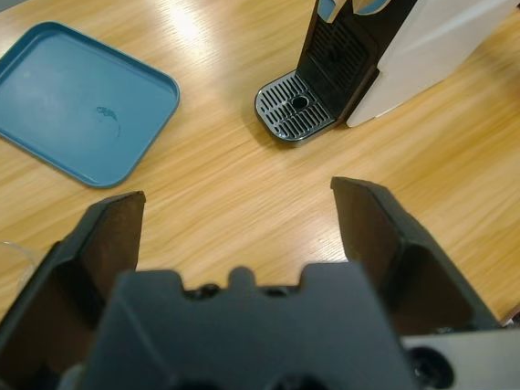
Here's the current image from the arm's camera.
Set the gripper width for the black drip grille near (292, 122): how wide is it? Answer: 2.8 inches
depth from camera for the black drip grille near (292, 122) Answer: 12.5 inches
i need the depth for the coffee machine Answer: 8.2 inches
